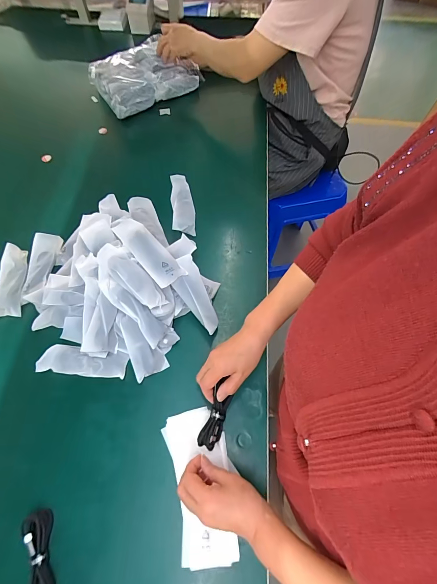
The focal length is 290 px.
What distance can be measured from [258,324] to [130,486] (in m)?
0.330

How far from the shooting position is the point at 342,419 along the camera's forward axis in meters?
0.201

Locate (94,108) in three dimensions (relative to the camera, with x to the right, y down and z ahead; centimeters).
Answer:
(-38.7, -57.0, 88.3)

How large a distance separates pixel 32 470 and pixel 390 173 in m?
0.610

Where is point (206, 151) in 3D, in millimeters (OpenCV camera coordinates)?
(-44, -508, 1034)

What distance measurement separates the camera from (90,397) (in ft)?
1.620

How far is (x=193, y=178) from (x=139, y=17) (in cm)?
58.0

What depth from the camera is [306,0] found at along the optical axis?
0.577 meters

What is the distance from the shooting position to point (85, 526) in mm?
428

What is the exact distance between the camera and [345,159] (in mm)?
952

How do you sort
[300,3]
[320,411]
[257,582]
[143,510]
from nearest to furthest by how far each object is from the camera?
[320,411] → [257,582] → [143,510] → [300,3]

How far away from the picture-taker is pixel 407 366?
17.6 centimetres

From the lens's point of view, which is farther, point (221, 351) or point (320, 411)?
point (221, 351)

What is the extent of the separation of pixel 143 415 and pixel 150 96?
0.846m

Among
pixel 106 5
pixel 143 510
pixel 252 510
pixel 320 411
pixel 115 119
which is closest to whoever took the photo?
pixel 320 411

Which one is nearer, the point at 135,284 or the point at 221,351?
the point at 221,351

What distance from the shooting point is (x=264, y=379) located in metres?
0.514

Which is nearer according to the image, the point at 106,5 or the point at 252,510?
the point at 252,510

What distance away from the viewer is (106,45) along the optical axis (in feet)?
3.399

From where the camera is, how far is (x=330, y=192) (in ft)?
3.303

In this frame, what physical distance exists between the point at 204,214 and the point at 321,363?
1000 mm

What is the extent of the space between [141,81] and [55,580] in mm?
1070

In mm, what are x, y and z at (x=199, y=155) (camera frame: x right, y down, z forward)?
(-71, -499, 1045)
